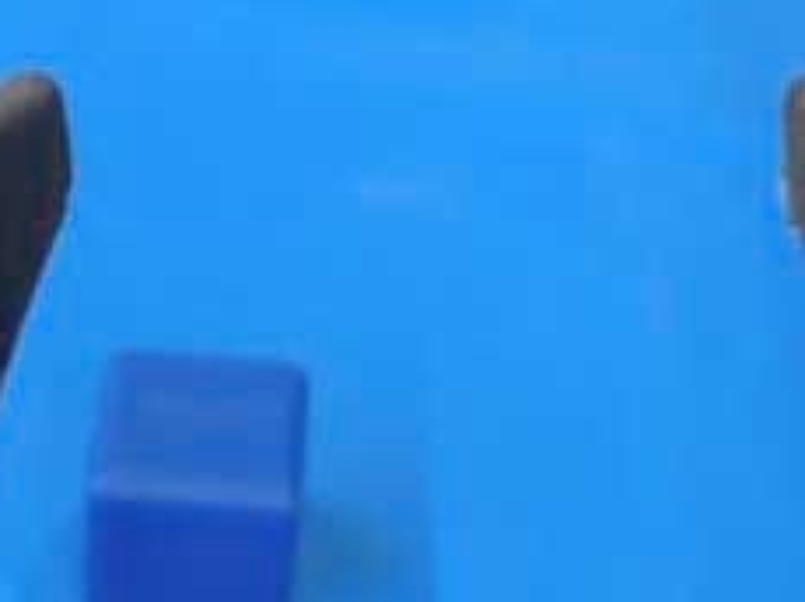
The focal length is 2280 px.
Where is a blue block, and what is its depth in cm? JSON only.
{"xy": [197, 460], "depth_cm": 42.5}
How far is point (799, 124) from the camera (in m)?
0.155
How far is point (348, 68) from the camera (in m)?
0.587
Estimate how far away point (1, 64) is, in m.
0.565
